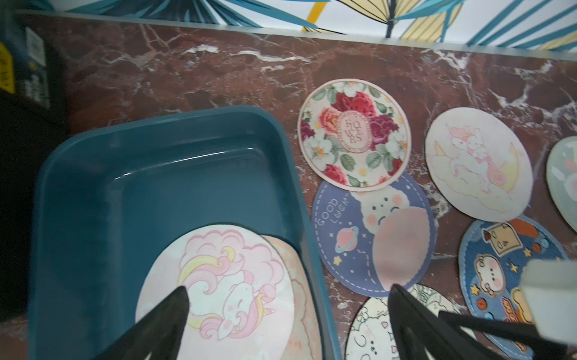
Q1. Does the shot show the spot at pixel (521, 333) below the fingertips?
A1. yes

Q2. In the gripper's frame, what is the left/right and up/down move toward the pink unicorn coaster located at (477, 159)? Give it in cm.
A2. 30.5 to the right, then 3.2 down

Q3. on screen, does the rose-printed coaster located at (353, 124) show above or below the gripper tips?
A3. above

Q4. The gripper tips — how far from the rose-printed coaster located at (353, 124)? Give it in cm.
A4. 27.7

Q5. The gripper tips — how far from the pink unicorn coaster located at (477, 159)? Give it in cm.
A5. 38.9

